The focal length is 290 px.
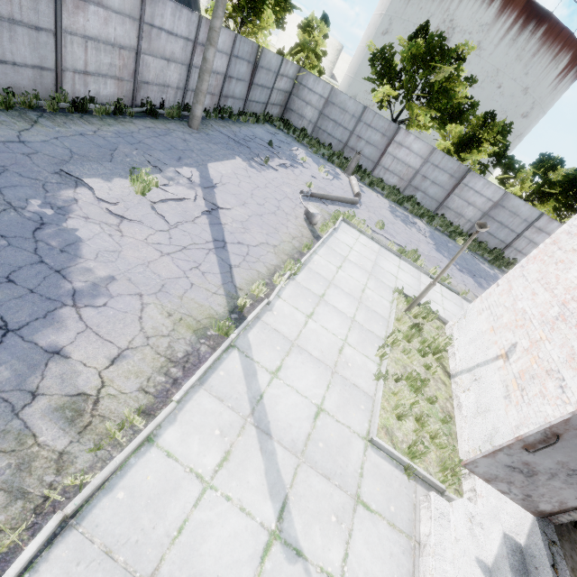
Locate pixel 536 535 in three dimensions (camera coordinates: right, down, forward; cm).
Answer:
(332, 329, 385)

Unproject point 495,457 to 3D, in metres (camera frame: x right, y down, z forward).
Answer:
(2.72, 2.22, 3.79)

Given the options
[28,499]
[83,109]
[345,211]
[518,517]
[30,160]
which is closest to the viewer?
[28,499]

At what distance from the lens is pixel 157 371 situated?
4406 millimetres

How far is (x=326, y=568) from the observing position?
357cm

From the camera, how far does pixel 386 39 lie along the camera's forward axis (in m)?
70.4

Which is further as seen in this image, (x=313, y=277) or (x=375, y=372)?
(x=313, y=277)

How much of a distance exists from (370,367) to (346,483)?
263 centimetres

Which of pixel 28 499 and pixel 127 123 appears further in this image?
pixel 127 123

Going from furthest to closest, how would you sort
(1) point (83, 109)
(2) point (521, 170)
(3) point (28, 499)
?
(2) point (521, 170) → (1) point (83, 109) → (3) point (28, 499)

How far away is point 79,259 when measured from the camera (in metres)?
5.27

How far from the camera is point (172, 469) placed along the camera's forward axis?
3.62 m

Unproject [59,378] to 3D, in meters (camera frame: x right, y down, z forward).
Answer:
(-3.01, 1.18, 3.79)

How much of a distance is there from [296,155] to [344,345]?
14.1m

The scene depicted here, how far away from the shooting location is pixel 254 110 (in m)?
19.6

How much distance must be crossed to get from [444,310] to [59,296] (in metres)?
11.1

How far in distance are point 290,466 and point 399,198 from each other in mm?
19064

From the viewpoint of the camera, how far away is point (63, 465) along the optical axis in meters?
3.21

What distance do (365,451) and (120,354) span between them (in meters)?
4.31

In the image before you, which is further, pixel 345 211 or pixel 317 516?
pixel 345 211

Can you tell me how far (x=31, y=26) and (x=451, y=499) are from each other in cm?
1447

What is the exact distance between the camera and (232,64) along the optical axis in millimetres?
15375

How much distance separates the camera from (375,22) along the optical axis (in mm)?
74500
